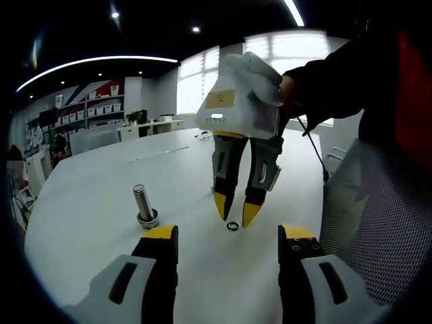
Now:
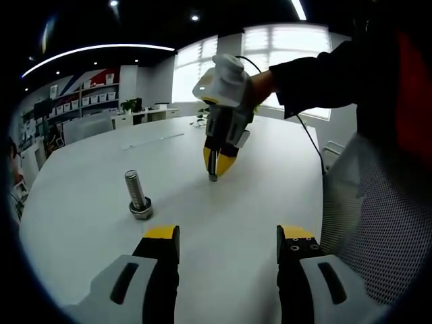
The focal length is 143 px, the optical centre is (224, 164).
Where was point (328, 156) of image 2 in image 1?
[331, 162]
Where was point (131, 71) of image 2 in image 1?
[135, 83]
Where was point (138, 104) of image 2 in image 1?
[143, 116]
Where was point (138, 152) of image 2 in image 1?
[145, 165]
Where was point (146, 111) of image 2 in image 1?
[152, 122]
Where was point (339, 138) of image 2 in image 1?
[342, 143]
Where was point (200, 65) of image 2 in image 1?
[204, 76]
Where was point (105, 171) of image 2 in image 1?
[113, 183]
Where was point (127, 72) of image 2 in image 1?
[131, 84]
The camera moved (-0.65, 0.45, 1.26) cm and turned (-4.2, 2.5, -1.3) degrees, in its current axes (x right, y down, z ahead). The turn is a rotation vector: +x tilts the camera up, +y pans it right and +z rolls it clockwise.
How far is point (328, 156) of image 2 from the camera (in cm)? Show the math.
Same point in image 1: (331, 162)
Lens distortion: too large to triangulate
Depth by eye ≈ 113.9 cm
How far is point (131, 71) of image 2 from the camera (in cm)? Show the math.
Same point in image 1: (135, 83)
Lens distortion: too large to triangulate
Depth by eye ≈ 364.3 cm
